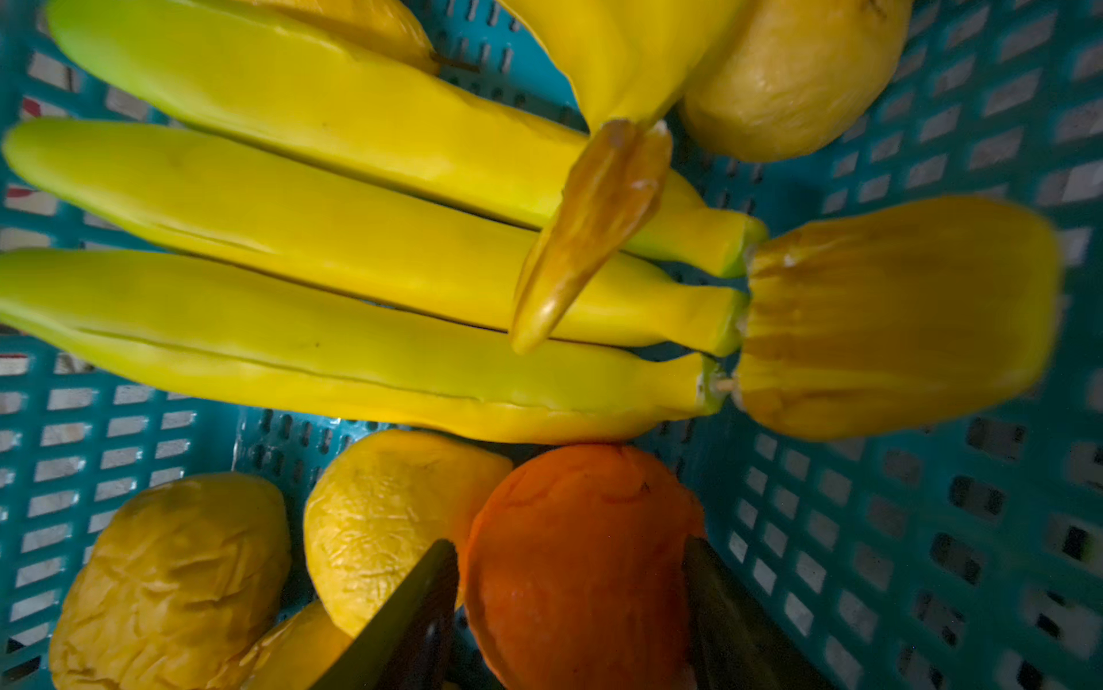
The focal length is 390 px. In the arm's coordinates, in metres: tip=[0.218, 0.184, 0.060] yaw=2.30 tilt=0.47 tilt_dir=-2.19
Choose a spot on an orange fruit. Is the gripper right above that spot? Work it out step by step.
Orange fruit: pixel (585, 597)
Where the gripper would land: (562, 561)
Gap right in the image ≈ 0.006 m
Gap up in the image ≈ 0.001 m
Image right, in the arm's axes = (cos(yaw), sin(yaw)) = (cos(2.30), sin(2.30)) = (-0.666, 0.746)
Image up, in the arm's axes = (-sin(yaw), cos(yaw)) = (-0.746, -0.666)
Move = gap right × image right + gap up × image up = 0.006 × (-0.666, 0.746) + 0.001 × (-0.746, -0.666) = (-0.005, 0.004) m
Goal = tip + move = (0.218, 0.184) + (-0.005, 0.004) = (0.213, 0.188) m
Length of the move = √((-0.005)² + 0.004²) = 0.006 m
Lined up (within 0.02 m)? 0.006 < 0.02, so yes
